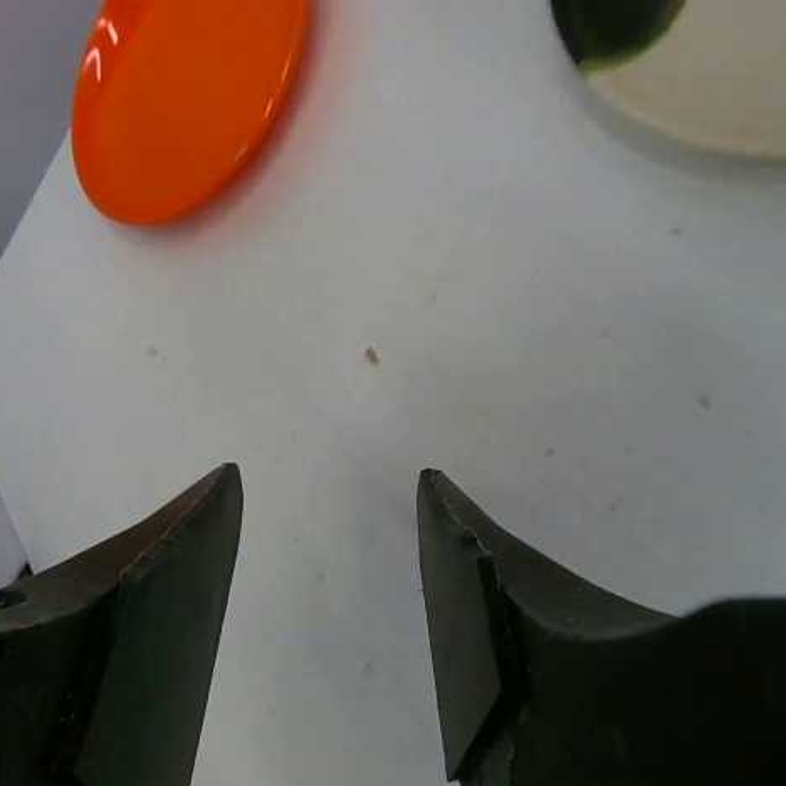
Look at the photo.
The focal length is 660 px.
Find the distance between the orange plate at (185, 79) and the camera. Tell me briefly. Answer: The camera is 29.7 centimetres from the orange plate.
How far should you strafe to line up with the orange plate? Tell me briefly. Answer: It's 7.3 centimetres to the left.
